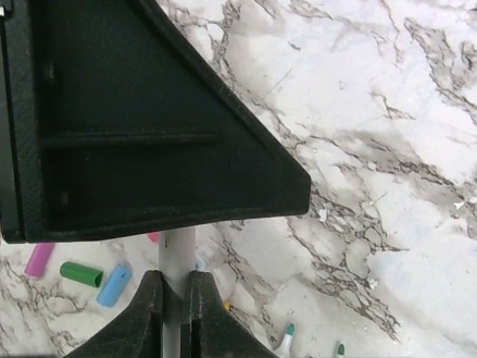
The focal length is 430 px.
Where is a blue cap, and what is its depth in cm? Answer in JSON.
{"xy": [118, 279], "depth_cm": 30.7}
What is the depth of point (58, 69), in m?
0.103
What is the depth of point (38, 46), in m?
0.095
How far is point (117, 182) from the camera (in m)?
0.115
